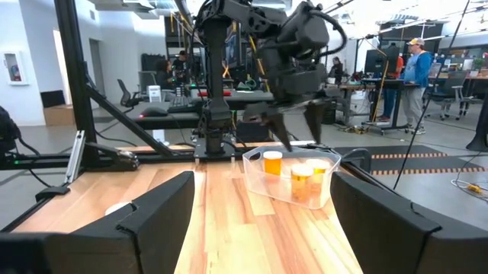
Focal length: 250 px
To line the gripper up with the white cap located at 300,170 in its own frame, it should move 108 millimetres to the right and 186 millimetres down.
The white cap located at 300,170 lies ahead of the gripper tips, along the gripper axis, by 360 millimetres.
